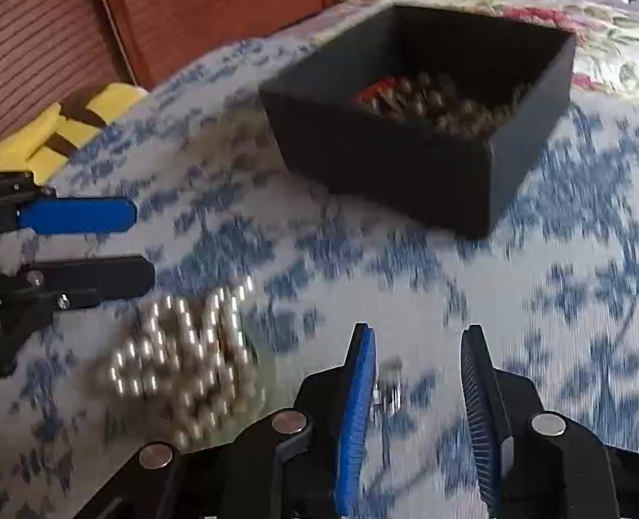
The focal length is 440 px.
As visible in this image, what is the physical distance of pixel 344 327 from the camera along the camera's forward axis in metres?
0.180

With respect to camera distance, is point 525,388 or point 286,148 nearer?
point 525,388

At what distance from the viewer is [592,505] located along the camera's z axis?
5.2cm

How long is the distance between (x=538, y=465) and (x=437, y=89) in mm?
242

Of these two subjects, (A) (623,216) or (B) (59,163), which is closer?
(A) (623,216)

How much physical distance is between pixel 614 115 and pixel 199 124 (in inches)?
11.66

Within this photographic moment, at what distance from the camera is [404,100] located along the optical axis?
25.6cm

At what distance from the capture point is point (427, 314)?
0.173 meters

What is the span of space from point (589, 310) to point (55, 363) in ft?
0.864

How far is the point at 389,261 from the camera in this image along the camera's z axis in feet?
0.639

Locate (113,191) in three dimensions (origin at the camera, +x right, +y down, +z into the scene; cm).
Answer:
(-15.4, -4.6, 29.8)

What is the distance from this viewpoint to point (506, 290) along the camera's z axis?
16.9 cm

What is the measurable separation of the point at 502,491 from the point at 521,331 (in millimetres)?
101

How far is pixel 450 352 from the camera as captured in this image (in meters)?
0.159

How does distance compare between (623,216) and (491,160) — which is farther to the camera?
(623,216)

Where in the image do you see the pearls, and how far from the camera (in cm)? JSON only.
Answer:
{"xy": [183, 364], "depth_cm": 17.4}

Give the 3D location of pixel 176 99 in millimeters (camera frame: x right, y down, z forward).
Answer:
(-136, -141, 371)

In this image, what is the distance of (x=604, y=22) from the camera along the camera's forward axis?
0.859m
